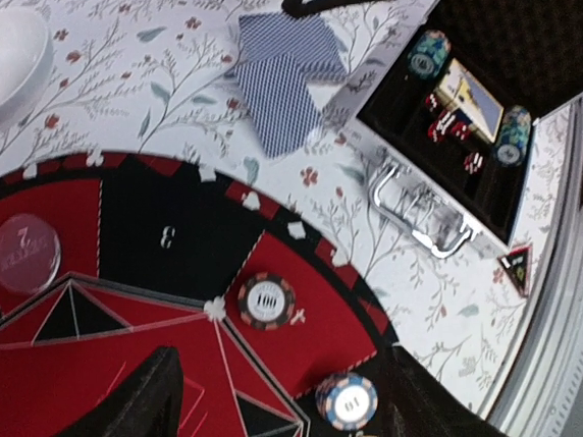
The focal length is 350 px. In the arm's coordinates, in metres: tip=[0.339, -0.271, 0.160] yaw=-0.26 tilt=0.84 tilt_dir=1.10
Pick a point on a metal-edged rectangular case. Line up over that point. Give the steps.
Metal-edged rectangular case: at (522, 14)
Going straight down, the gripper lands at: (231, 335)
Error right in the image ≈ 0.274 m
Error up in the image ≈ 0.290 m
Image right, in the arm's axes = (cos(yaw), sin(yaw)) = (cos(-0.26), sin(-0.26)) = (0.966, -0.257)
Image up, in the arm's axes = (-sin(yaw), cos(yaw)) = (0.257, 0.966)
Move = error right * image right + error up * image up = 0.274 * (0.966, -0.257) + 0.290 * (0.257, 0.966) = (0.339, 0.210) m
New position = tip + move = (0.339, -0.271) + (0.339, 0.210) = (0.678, -0.061) m
Length of the move = sqrt(0.339^2 + 0.210^2) = 0.399 m
Already lined up (within 0.02 m)? 0.399 >= 0.02, so no
